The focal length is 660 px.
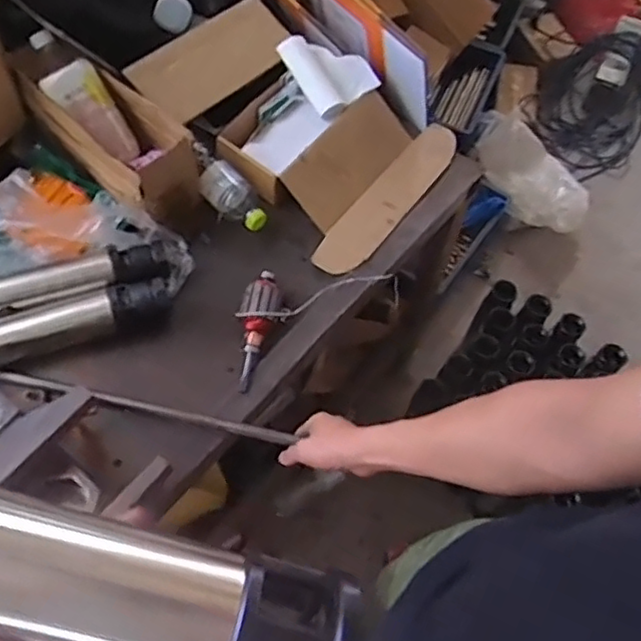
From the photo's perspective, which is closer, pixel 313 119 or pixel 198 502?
pixel 313 119

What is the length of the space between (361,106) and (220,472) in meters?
0.798

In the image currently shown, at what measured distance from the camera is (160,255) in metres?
0.939

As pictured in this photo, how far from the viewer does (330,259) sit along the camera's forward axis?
39.74 inches

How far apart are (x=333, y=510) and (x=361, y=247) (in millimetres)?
743

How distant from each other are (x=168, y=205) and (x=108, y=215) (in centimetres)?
9.4

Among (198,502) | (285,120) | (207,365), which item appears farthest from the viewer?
(198,502)

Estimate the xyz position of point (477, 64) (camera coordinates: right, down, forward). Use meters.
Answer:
(0.557, -0.909, 2.319)

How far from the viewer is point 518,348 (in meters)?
1.404

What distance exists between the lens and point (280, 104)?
3.552 feet

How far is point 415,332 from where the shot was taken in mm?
1621

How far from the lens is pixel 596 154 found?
90.31 inches

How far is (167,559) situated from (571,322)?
129.3 cm

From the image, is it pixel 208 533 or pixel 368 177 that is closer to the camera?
pixel 368 177

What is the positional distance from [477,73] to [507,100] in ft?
0.470

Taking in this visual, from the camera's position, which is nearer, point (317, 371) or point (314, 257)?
point (314, 257)

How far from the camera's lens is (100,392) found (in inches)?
33.72

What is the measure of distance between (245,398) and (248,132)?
1.555 ft

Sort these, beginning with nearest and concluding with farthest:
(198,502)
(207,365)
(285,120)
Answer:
1. (207,365)
2. (285,120)
3. (198,502)

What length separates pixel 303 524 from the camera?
149.6 cm

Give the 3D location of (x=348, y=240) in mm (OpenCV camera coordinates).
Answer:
(44, -125, 1024)

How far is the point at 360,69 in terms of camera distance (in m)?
1.095

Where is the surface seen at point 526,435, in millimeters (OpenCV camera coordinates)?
(158, 88, 505)
